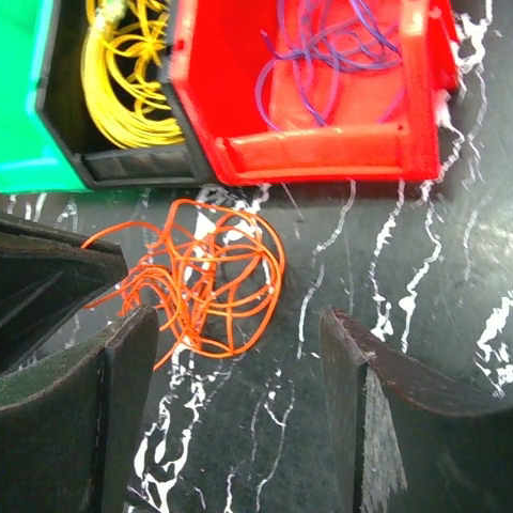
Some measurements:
gripper axis vs the orange bin located at [360, 149]: inside 30 mm? Answer in JSON. Answer: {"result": false}
How much approach distance remains between the fingertips and the orange bin located at [360, 149]? Measure in millimetres. Answer in JSON. Answer: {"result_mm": 93}
How far does the black bin located at [159, 166] sit from the gripper fingertips? Measure in millimetres. Answer in JSON. Answer: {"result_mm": 163}
